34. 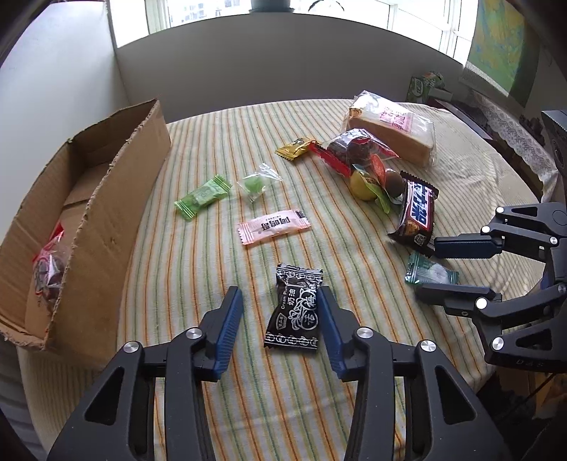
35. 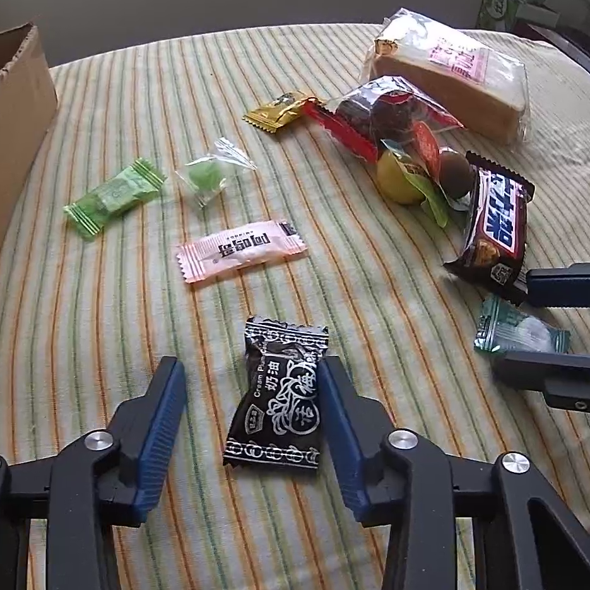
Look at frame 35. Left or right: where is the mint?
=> Right.
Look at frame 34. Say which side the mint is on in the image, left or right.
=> Right.
